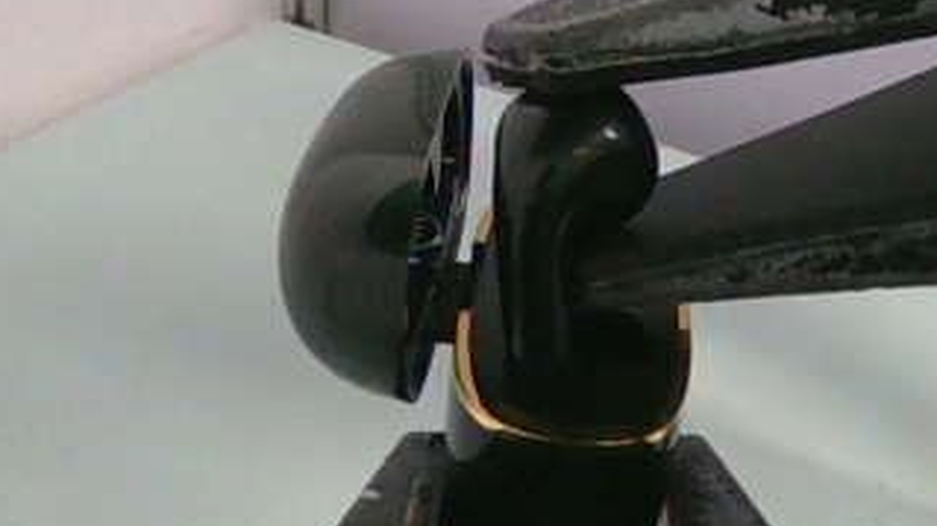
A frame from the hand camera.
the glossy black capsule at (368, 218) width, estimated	17 millimetres
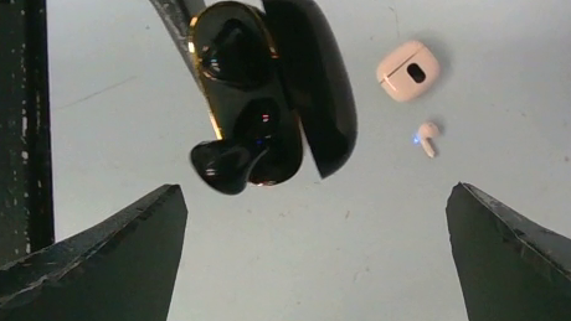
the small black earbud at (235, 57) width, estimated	18 millimetres
